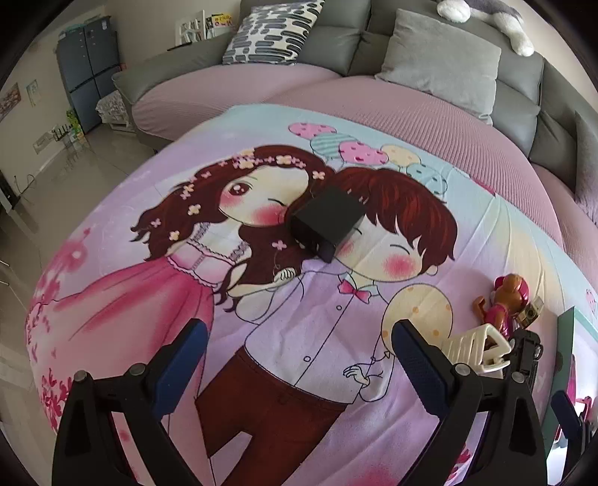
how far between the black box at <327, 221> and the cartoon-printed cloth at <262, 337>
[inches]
4
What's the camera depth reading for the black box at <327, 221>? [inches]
7
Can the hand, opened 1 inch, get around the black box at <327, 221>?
no
